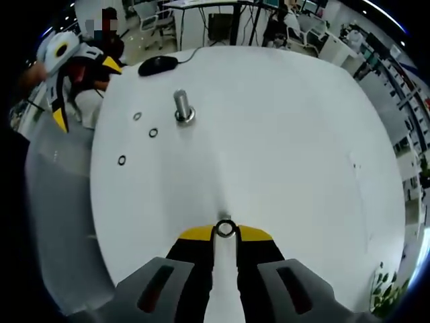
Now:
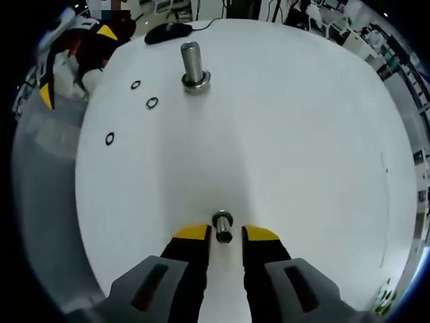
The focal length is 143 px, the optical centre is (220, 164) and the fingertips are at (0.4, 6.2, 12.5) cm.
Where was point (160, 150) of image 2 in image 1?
[163, 169]
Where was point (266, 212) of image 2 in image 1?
[253, 213]
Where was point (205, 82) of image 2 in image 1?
[192, 117]
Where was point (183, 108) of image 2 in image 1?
[177, 137]
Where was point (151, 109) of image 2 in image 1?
[153, 138]
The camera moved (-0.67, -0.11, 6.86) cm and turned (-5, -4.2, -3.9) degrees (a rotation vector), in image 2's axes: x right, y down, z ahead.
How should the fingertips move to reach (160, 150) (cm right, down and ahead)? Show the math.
Match in image 1: (163, 169)
Lens distortion: small
With the camera's turn undone = (163, 169) rotated by (5, 4.2, 3.9) degrees = (175, 153)
Parallax in x = 175 − 160 = 15 px
Pixels from centre = 175 − 220 = -45 px
Depth = (focal length × move right − pixels from centre × move ahead) / parallax = (143 × (-0.67) − (-45) × 6.86) / 15 = (-95.81 − (-308.7)) / 15 = 212.89 / 15 = 14.2 cm
Right of the camera ≈ -6.4 cm
Down from the camera ≈ -1.5 cm
From the fingertips = (right, down, depth) − fingertips = (-6.4, -1.5, 14.2) − (0.4, 6.2, 12.5) = (-6.8, -7.7, 1.7) cm
Between the fingers? no
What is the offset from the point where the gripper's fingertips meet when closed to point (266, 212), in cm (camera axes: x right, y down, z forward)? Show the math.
Match in image 1: (253, 213)
Lens distortion: too large to triangulate
Estimated depth ≈ 13.4 cm
Right of the camera ≈ 4.7 cm
Down from the camera ≈ 4.8 cm
From the fingertips = (right, down, depth) − fingertips = (4.7, 4.8, 13.4) − (0.4, 6.2, 12.5) = (4.3, -1.4, 0.9) cm
Between the fingers? maybe
